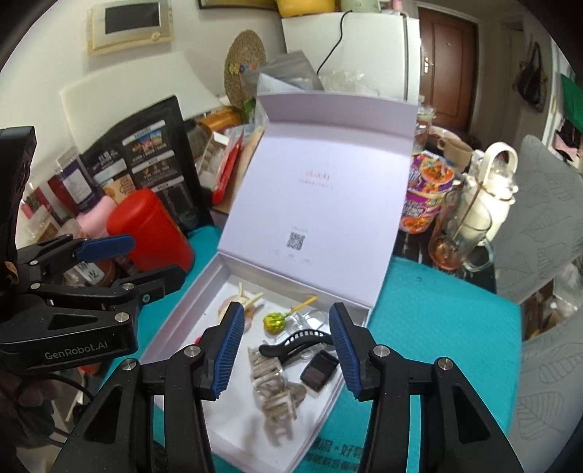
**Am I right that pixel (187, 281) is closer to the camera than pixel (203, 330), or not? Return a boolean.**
false

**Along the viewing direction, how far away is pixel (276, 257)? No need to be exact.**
0.27 m

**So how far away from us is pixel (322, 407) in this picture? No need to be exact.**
0.21 m

